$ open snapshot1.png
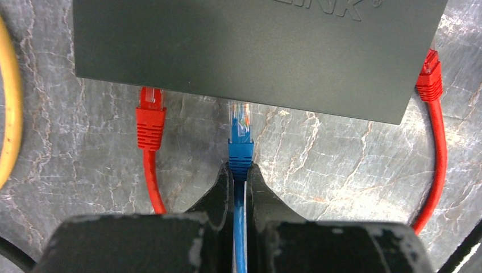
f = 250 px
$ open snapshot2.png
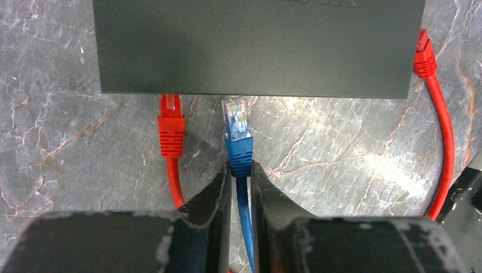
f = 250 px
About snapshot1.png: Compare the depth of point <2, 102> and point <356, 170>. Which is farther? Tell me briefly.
Point <356, 170> is farther.
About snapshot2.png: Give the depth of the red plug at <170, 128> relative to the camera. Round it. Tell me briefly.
Close to 13 cm.
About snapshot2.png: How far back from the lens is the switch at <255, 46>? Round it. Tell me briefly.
11 cm, roughly.
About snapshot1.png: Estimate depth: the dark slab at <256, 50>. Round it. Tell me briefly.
About 11 cm from the camera.
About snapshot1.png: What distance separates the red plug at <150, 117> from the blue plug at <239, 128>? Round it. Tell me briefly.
Estimated: 4 cm.
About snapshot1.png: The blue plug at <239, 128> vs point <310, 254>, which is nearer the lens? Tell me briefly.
Point <310, 254> is nearer.
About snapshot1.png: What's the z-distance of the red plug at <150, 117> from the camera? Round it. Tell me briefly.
The depth is 12 cm.
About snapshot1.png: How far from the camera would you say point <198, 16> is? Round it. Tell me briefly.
Close to 10 cm.
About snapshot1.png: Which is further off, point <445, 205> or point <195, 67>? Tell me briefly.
Farther: point <445, 205>
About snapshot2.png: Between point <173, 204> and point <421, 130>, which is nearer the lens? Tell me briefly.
I'd say point <173, 204>.
